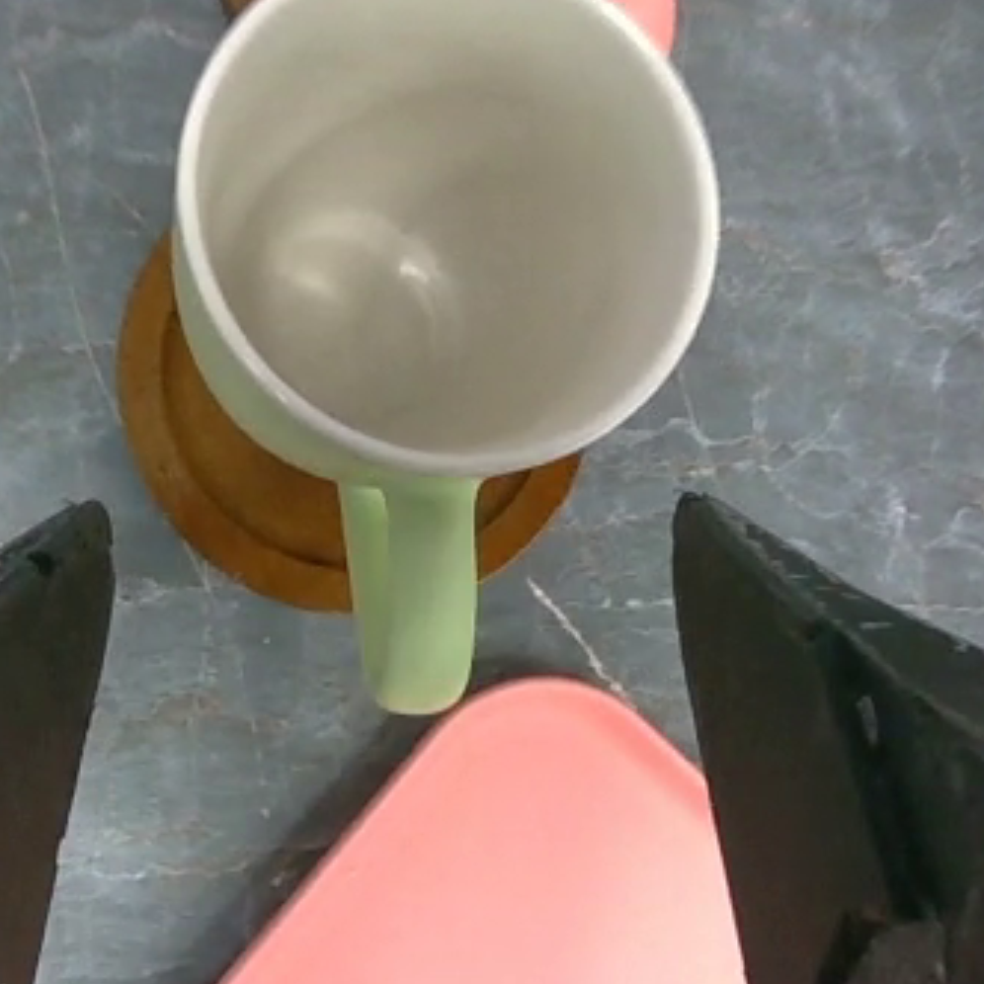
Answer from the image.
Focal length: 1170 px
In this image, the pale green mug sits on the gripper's right.
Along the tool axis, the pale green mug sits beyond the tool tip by 4.1 inches.
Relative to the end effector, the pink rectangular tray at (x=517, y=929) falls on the right.
